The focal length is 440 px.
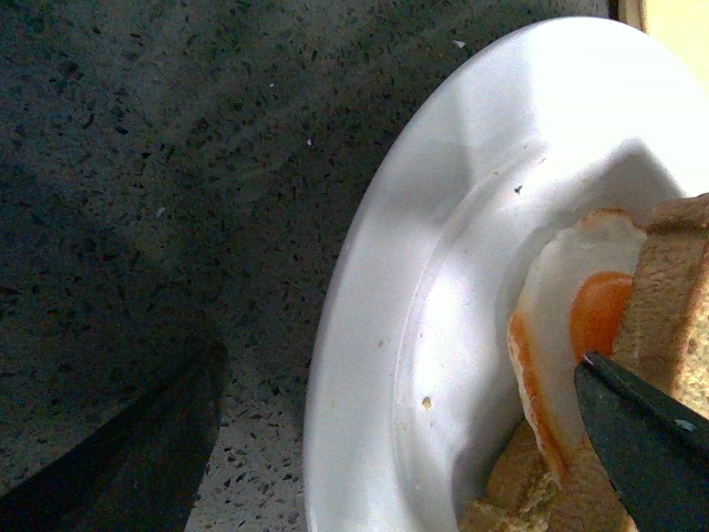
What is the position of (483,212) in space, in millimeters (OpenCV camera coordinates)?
(38, -18, 131)

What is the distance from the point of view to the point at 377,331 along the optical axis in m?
0.098

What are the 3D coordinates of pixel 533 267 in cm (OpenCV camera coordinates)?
(6.0, -0.2, 14.7)

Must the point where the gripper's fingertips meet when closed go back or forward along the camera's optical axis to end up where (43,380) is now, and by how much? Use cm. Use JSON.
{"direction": "back", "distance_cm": 1.7}

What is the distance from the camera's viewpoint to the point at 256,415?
0.107 m

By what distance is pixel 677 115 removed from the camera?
14.9 cm

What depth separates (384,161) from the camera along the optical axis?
3.55 inches

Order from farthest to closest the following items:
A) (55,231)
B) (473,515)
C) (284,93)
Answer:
(473,515)
(284,93)
(55,231)

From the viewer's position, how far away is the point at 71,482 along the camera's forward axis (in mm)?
62

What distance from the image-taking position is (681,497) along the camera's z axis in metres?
0.072

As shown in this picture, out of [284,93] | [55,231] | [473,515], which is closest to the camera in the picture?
[55,231]

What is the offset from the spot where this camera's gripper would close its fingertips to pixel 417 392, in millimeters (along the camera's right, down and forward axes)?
(9, 13, 26)

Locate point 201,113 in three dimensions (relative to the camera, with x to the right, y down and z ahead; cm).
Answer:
(-3.3, -3.4, 9.5)

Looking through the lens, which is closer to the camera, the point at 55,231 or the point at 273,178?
the point at 55,231

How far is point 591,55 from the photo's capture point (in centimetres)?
11.9

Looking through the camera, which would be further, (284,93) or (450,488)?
(450,488)

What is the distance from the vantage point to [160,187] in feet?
0.302

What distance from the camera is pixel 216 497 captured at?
0.103 metres

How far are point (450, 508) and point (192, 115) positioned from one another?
131 millimetres

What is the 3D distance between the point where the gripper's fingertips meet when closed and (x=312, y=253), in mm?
34

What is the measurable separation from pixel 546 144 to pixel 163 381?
12.1 cm

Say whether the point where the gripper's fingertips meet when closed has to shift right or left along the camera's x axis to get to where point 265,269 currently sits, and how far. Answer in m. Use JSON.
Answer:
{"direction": "left", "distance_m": 0.030}

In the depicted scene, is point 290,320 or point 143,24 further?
point 290,320

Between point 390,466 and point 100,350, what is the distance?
0.238ft

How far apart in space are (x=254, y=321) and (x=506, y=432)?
0.318ft

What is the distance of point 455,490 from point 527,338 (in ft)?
0.173

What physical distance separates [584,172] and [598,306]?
0.046m
